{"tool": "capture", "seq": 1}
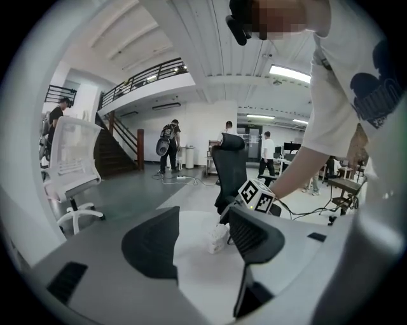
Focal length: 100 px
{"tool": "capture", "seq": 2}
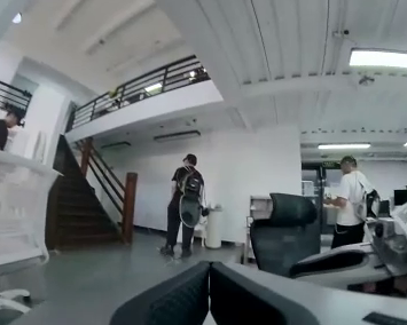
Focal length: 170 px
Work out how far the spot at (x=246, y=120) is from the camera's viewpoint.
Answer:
3.10 metres
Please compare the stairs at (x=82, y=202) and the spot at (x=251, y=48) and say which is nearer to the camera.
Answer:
the spot at (x=251, y=48)
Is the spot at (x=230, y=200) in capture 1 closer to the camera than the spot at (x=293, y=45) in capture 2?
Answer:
yep
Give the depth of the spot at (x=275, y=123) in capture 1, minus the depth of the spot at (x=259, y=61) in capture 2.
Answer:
1.92 metres
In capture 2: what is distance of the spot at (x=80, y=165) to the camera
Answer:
3.73 metres
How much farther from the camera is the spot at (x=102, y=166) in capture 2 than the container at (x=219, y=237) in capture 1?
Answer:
3.52 metres
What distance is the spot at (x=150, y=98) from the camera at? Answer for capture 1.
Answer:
2.44 metres
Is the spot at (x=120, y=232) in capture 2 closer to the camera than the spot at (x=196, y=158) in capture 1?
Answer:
yep
